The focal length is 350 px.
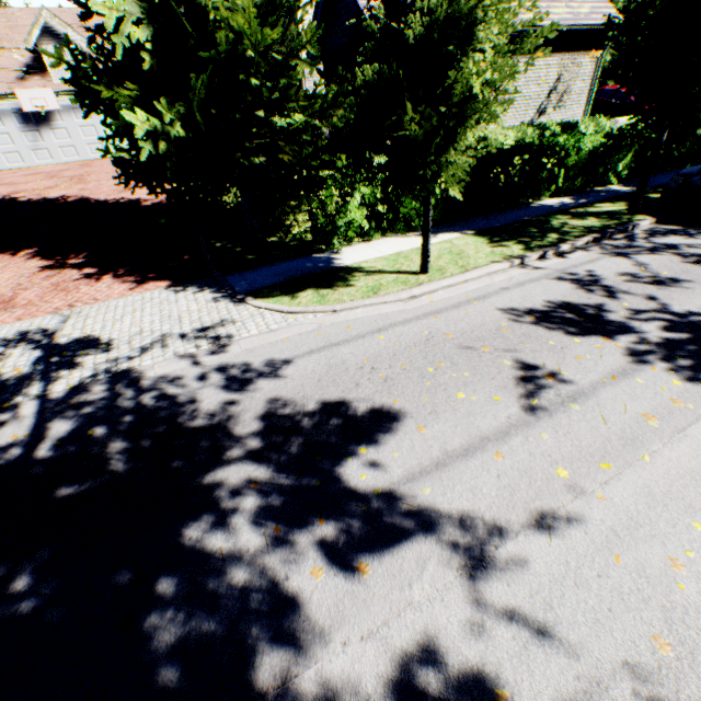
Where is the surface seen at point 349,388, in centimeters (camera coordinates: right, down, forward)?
(-1, 53, 488)

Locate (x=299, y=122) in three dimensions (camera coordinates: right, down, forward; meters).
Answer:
(-1.27, -5.71, 8.76)

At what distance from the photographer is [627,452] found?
3.73m

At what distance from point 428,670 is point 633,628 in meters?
1.53

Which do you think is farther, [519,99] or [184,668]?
[519,99]

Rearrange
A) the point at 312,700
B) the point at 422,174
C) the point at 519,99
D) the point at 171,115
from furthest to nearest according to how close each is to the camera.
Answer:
the point at 519,99 → the point at 171,115 → the point at 422,174 → the point at 312,700

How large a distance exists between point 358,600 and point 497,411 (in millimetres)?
2655

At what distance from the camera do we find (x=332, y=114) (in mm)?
9117

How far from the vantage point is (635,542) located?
3004mm

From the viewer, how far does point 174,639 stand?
268 centimetres

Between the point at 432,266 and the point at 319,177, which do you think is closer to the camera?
the point at 432,266

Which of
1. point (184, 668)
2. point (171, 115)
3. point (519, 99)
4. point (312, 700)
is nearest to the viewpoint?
point (312, 700)

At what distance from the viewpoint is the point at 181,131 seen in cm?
679

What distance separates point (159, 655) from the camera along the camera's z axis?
8.55 ft

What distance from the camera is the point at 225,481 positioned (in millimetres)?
3795

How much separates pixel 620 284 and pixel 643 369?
285 centimetres

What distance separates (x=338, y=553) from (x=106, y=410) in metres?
3.84

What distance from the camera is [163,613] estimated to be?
2822 millimetres

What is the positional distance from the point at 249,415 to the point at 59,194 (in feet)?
52.3

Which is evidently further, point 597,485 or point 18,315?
point 18,315

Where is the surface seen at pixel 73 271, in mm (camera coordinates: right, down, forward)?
(-7151, -2053, 9062)

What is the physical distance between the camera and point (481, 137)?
5648 millimetres

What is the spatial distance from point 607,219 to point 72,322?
13315 mm
